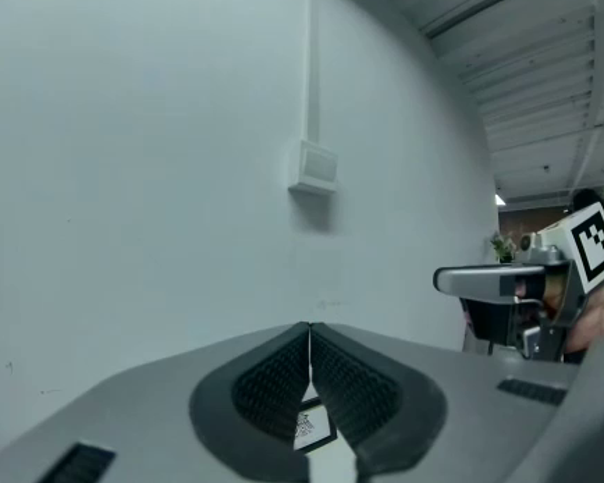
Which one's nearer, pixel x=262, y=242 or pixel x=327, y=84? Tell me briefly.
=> Pixel x=262, y=242.
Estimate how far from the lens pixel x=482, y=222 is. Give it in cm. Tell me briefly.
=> Roughly 109.7 cm.
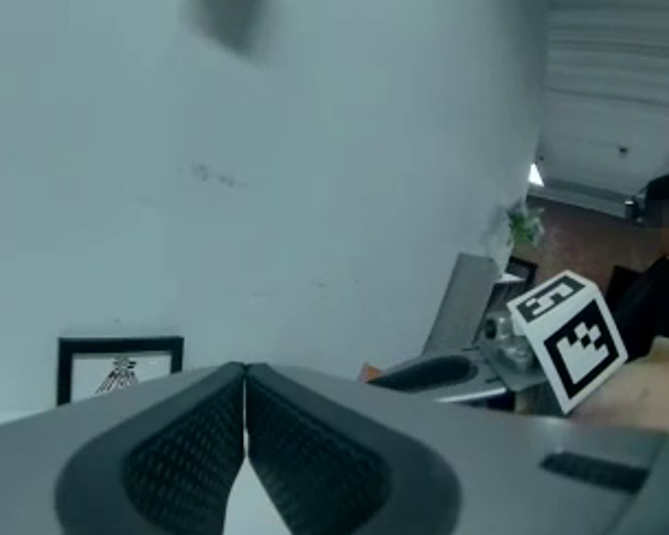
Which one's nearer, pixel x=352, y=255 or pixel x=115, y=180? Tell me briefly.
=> Pixel x=115, y=180.
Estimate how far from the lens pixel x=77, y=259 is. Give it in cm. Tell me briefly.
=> Roughly 26.5 cm.
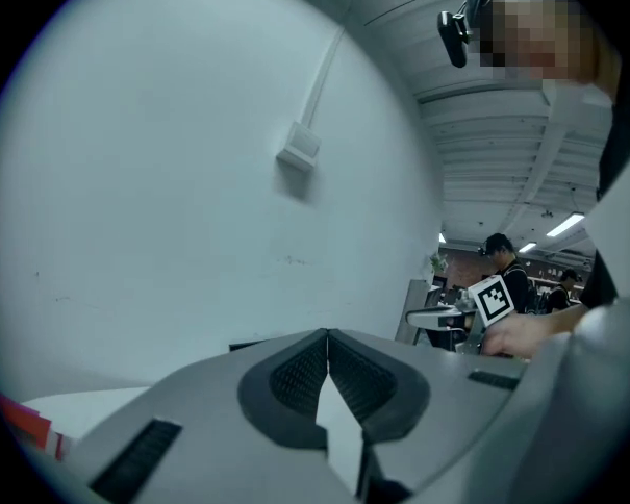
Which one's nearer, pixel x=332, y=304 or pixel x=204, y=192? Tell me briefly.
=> Pixel x=204, y=192.
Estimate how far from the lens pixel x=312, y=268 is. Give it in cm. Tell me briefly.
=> Roughly 43.3 cm.
